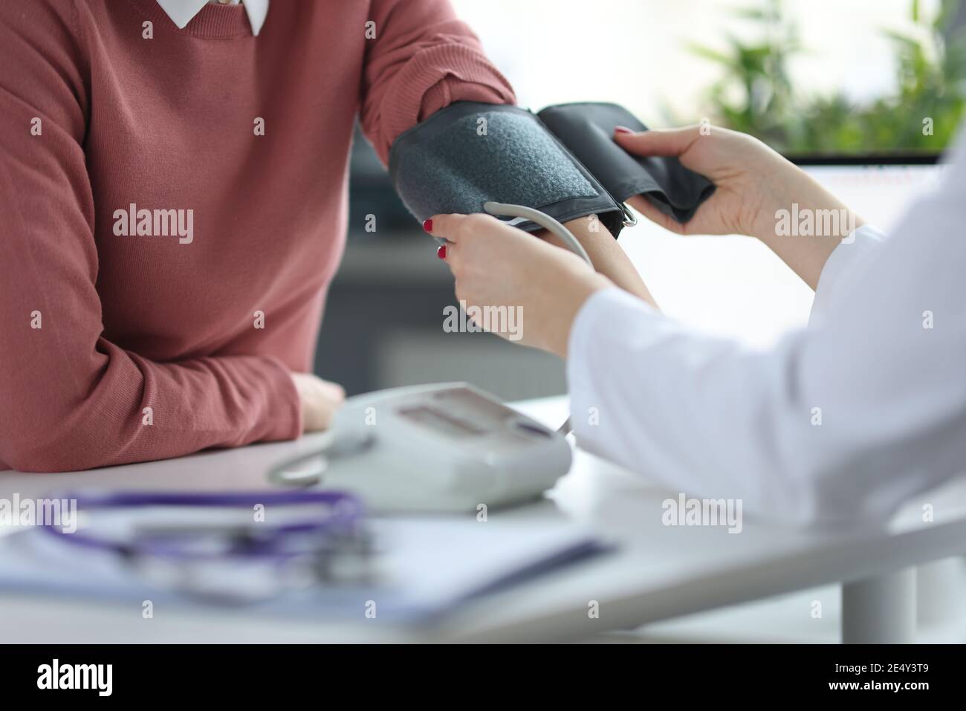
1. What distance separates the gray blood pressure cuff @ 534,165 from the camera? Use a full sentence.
The estimated depth of the gray blood pressure cuff @ 534,165 from the camera is 1063 mm.
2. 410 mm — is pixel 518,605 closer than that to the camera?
No.
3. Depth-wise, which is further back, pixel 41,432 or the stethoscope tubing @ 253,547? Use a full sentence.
Measured from the camera, the farther of pixel 41,432 and the stethoscope tubing @ 253,547 is pixel 41,432.
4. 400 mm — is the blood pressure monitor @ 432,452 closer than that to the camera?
No.
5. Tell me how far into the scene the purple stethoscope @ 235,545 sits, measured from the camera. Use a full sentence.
In this image, the depth of the purple stethoscope @ 235,545 is roughly 788 mm.
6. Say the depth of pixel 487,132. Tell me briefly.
The camera depth at pixel 487,132 is 1092 mm.
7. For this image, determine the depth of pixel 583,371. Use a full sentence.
From where the picture was taken, pixel 583,371 is about 877 mm away.
